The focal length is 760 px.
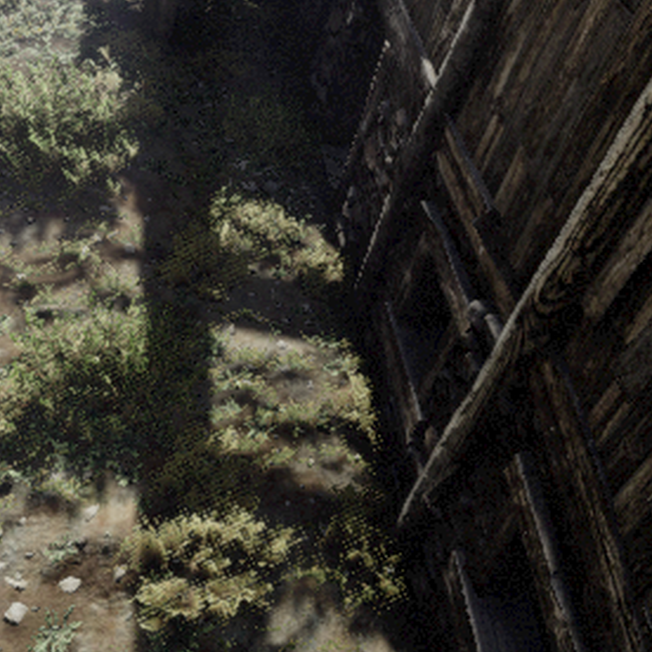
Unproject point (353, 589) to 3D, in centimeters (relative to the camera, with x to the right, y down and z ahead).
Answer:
(27, 202, 628)

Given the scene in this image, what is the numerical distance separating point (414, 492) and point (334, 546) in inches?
32.6

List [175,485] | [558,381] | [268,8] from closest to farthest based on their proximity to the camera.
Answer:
[558,381], [175,485], [268,8]

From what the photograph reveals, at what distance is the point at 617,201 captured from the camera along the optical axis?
3.84 m

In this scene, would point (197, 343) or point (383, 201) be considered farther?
point (383, 201)

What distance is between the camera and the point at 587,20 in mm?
4320

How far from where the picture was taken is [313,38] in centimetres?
1079

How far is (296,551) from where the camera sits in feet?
21.0

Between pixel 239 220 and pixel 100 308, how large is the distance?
2263 mm

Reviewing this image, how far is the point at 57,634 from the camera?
574cm

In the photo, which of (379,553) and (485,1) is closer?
(485,1)

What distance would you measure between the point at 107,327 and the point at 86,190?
196 centimetres

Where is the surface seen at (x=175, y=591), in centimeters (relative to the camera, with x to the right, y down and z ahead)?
(-98, 184, 597)

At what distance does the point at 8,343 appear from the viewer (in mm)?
7172

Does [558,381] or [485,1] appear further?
[485,1]

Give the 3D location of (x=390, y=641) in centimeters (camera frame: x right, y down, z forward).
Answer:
(55, 236, 607)

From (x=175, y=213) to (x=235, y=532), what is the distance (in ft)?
12.5

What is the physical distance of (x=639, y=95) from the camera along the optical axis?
3.83 meters

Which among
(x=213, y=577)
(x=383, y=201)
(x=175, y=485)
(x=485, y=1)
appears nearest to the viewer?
(x=485, y=1)

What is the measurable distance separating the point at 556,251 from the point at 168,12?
7931 mm

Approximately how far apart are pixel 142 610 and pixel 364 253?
3.86 m

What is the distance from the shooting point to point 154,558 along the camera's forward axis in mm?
6150

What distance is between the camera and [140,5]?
36.5 feet
